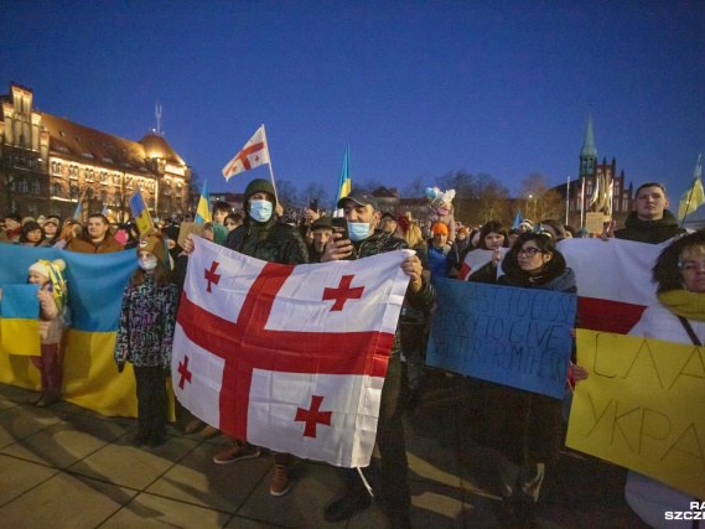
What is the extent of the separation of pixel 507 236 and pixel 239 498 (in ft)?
12.6

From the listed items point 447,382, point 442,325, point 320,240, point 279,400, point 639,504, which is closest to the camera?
point 639,504

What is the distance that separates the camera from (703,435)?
5.83 ft

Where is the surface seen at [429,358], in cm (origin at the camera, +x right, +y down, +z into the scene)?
(56, 69, 295)

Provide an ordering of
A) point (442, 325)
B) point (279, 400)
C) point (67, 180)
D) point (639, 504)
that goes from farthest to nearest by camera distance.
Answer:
1. point (67, 180)
2. point (442, 325)
3. point (279, 400)
4. point (639, 504)

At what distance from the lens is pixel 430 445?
12.0 feet

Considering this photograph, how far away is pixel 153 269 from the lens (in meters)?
3.38

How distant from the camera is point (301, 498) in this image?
9.25 ft

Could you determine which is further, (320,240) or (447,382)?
(447,382)

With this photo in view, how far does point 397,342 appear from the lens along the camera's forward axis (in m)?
2.56

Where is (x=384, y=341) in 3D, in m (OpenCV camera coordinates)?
(0.18, 0.44, 2.27)

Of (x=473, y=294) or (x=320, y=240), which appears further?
(x=320, y=240)

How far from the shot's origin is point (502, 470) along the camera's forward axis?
8.63 ft

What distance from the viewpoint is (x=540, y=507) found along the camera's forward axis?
2.85 m

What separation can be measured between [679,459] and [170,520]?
9.21 ft

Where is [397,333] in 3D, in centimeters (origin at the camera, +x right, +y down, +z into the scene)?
(29, 46, 262)

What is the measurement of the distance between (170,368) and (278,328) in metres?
1.46

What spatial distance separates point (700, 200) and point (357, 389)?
4158 millimetres

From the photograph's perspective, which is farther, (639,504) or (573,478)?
(573,478)

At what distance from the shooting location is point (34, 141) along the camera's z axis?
53.4 meters

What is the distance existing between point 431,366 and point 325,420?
100 cm

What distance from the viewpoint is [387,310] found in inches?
90.5

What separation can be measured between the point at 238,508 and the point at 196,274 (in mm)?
1698
